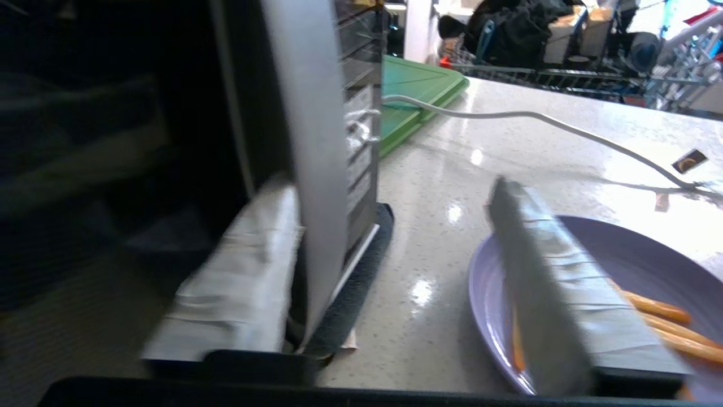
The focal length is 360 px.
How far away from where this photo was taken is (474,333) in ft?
0.890

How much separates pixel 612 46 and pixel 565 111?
2.002 ft

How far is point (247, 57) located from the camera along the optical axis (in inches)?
3.55

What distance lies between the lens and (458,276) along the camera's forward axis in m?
0.313

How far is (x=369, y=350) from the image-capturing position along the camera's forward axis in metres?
0.261

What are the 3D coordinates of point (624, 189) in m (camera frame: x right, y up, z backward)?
(0.287, 0.017, -0.396)

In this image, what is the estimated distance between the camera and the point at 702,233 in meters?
0.346

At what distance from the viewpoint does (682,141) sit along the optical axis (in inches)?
18.91

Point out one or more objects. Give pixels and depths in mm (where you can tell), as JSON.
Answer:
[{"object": "silver handle", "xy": [310, 141], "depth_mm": 104}, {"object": "white cable", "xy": [576, 130]}, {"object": "green board", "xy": [421, 94], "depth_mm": 526}]

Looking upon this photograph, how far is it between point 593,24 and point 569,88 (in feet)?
0.548

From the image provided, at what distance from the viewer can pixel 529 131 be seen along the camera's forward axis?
0.490 meters

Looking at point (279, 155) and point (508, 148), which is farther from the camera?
point (508, 148)

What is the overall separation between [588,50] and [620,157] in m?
0.713

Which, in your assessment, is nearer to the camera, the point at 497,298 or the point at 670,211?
the point at 497,298

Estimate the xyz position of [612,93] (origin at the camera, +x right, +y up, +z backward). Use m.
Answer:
(0.690, 0.308, -1.002)

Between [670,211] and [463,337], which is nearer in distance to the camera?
[463,337]

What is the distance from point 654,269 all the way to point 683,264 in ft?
0.062

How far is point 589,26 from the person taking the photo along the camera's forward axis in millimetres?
954
